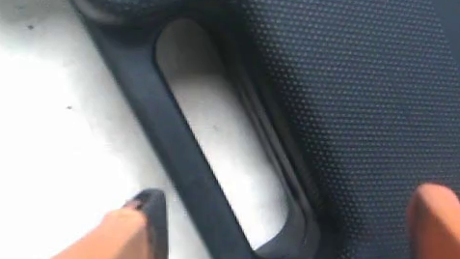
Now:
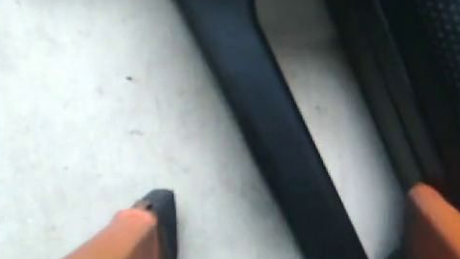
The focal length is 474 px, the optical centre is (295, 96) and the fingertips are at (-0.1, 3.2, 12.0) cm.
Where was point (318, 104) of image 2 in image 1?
[215, 124]
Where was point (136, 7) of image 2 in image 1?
[74, 55]
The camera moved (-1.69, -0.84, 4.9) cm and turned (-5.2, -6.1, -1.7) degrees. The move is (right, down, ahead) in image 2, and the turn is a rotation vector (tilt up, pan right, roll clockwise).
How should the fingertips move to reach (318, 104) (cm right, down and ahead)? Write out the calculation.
Match in image 1: (215, 124)
Lens distortion: small
With the camera's turn undone = (215, 124) rotated by (5.2, 6.1, 1.7) degrees = (266, 79)
Shift in x = 266 − 318 = -52 px
Pixels from centre = 266 − 295 = -29 px
Depth = (focal length × move right − pixels from centre × move ahead) ÷ shift = (474 × (-1.69) − (-29) × 4.9) ÷ (-52) = (-801.06 − (-142.1)) ÷ (-52) = -658.96 ÷ (-52) = 12.7 cm
Right of the camera = (x − centre x) × depth ÷ focal length = (318 − 295) × 12.7 ÷ 474 = 0.6 cm
Down from the camera = (y − centre y) × depth ÷ focal length = (104 − 96) × 12.7 ÷ 474 = 0.2 cm
From the fingertips = (right, down, depth) − fingertips = (0.6, 0.2, 12.7) − (-0.1, 3.2, 12.0) = (0.7, -3.0, 0.7) cm
Is that point where the fingertips would close? no
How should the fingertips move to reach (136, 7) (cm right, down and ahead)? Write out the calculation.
Match in image 1: (74, 55)
Lens distortion: small
With the camera's turn undone = (74, 55) rotated by (5.2, 6.1, 1.7) degrees = (132, 8)
Shift in x = 132 − 136 = -4 px, too small to triangulate
Depth by eye ≈ 11.2 cm
Right of the camera = (x − centre x) × depth ÷ focal length = (136 − 295) × 11.2 ÷ 474 = -3.8 cm
Down from the camera = (y − centre y) × depth ÷ focal length = (7 − 96) × 11.2 ÷ 474 = -2.1 cm
From the fingertips = (right, down, depth) − fingertips = (-3.8, -2.1, 11.2) − (-0.1, 3.2, 12.0) = (-3.7, -5.3, -0.8) cm
Is that point where the fingertips would close? no
